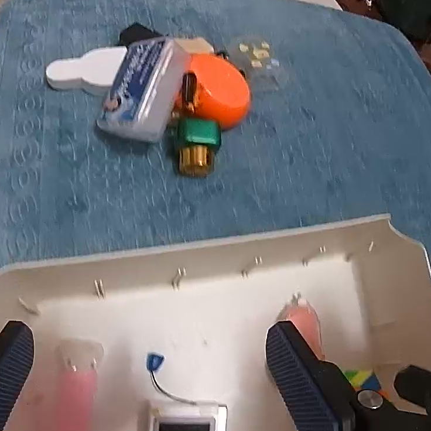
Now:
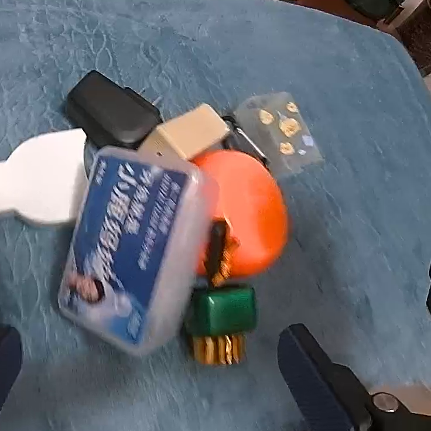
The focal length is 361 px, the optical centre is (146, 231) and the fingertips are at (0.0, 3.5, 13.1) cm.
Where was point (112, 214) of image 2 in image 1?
[130, 67]
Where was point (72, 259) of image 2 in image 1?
[108, 96]
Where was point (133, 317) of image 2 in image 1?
[133, 107]
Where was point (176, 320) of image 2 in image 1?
[160, 120]
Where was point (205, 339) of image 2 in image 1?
[184, 151]
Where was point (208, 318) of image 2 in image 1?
[185, 133]
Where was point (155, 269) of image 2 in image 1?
[147, 82]
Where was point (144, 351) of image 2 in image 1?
[138, 134]
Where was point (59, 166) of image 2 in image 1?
[110, 61]
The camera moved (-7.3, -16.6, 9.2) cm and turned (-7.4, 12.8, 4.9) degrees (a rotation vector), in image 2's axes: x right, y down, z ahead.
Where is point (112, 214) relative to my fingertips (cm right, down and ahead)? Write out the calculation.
Match in image 1: (130, 67)
Lens distortion: too large to triangulate
Estimated depth: about 16.6 cm
Right of the camera = (x - centre x) * depth / focal length = (112 - 146) * 16.6 / 361 = -1.6 cm
Down from the camera = (y - centre y) * depth / focal length = (214 - 231) * 16.6 / 361 = -0.8 cm
From the fingertips = (right, down, depth) - fingertips = (-1.6, -0.8, 16.6) - (0.0, 3.5, 13.1) = (-1.6, -4.3, 3.5) cm
Between the fingers? no
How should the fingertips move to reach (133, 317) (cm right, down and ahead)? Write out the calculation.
Match in image 1: (133, 107)
Lens distortion: small
Without the rotation = (133, 107) rotated by (7.4, -12.8, -4.9) degrees = (33, 51)
Disparity in y = 51 - 317 = -266 px
Pixels from centre = 51 - 231 = -180 px
Depth = (focal length * move down - pixels from centre * move ahead) / disparity = (361 * (-16.6) - (-180) * 9.2) / (-266) = (-5992.6 - (-1656)) / (-266) = -4336.6 / (-266) = 16.3 cm
Right of the camera = (x - centre x) * depth / focal length = (133 - 146) * 16.3 / 361 = -0.6 cm
Down from the camera = (y - centre y) * depth / focal length = (317 - 231) * 16.3 / 361 = 3.9 cm
From the fingertips = (right, down, depth) - fingertips = (-0.6, 3.9, 16.3) - (0.0, 3.5, 13.1) = (-0.6, 0.4, 3.2) cm
Between the fingers? no
